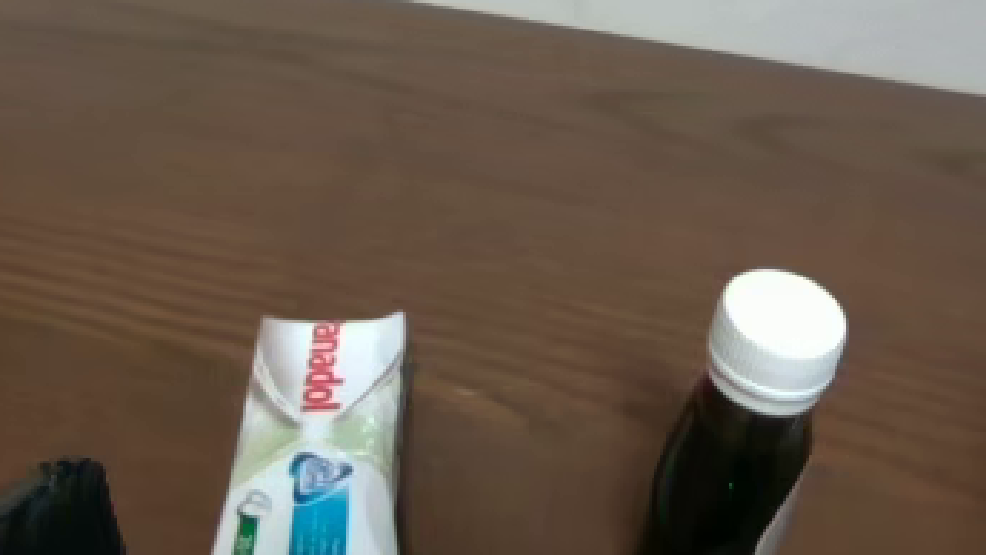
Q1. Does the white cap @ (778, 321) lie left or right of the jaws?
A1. Right, that's it.

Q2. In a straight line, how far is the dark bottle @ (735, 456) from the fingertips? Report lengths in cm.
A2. About 13.8 cm straight-line.

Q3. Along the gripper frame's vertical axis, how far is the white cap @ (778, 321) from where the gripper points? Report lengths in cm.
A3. The up/down move of the end effector in its own frame that lines it up with the white cap @ (778, 321) is 5.3 cm down.

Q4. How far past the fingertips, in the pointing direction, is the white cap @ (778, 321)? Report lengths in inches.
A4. The white cap @ (778, 321) is 4.2 in ahead.

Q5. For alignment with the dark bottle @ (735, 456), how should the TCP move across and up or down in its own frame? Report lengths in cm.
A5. Move the gripper 4.8 cm to the right and 8.5 cm down.

